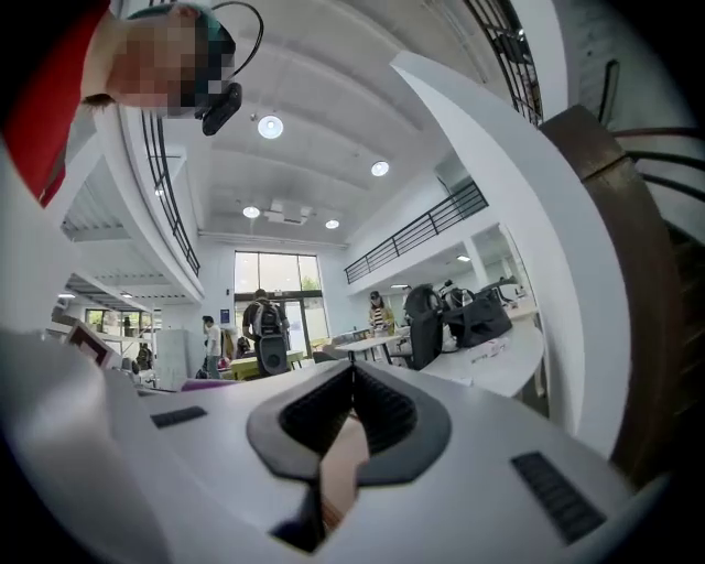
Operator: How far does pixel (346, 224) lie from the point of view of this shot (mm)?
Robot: about 6717 mm
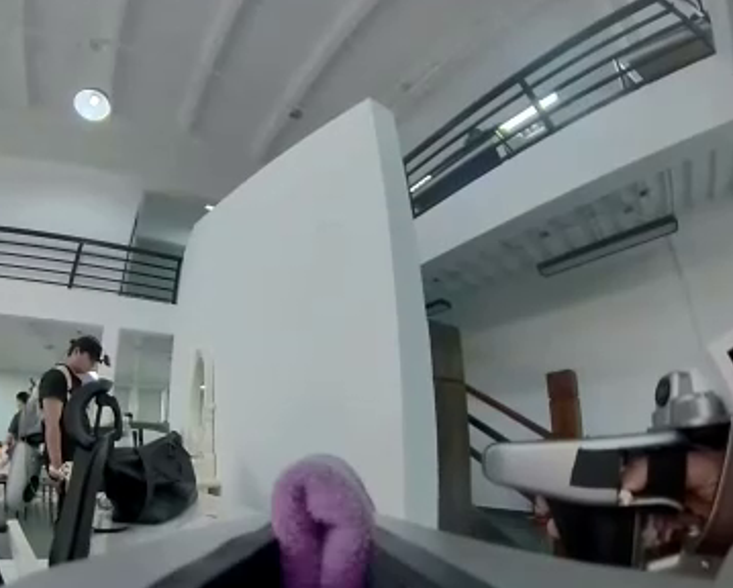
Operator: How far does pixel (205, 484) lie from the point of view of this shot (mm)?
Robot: about 1142 mm
